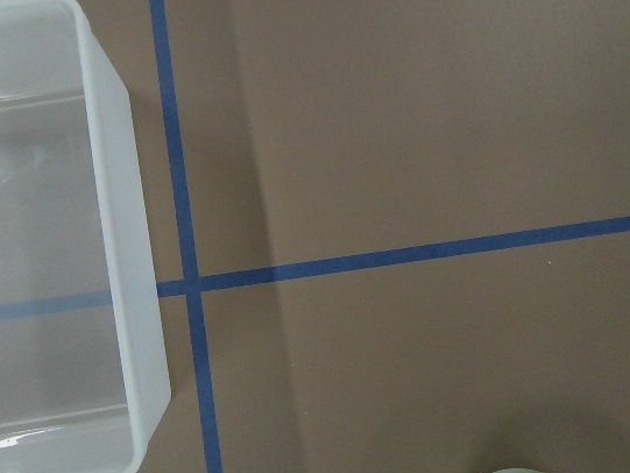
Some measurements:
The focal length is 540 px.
### the depth at the spot at (214,238)? Reply in plain English.
360 mm, roughly.

### Compute the depth of the spot at (339,192) in camera coordinates. Reply in plain English.
Looks like 365 mm.

### So how far away from us is the spot at (403,164) in this picture? Reply in plain English.
I'd say 368 mm.

### Camera-to-spot at (236,365) range? Reply in plain English.
Close to 355 mm.

### i need the depth for the spot at (542,309)
Reply in plain English.
365 mm or so.

### I'd like the distance from the camera to the spot at (18,305). Reply in plain English.
Estimated at 352 mm.

